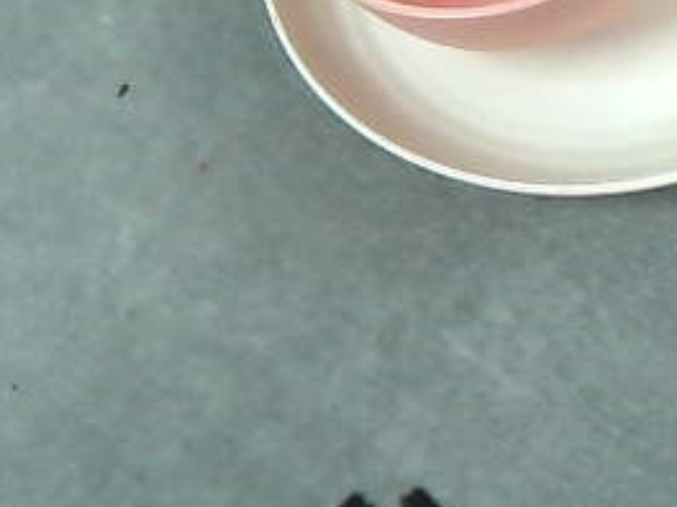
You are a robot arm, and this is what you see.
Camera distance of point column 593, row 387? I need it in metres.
The camera is 0.289 metres from point column 593, row 387.

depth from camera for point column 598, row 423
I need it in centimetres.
Estimated at 28.6 centimetres.

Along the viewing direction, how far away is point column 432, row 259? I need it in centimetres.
The camera is 31.6 centimetres from point column 432, row 259.

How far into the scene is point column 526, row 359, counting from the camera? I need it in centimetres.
That's 29.8 centimetres.

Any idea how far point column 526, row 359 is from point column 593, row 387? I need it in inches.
0.7 inches

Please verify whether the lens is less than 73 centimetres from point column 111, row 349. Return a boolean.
true

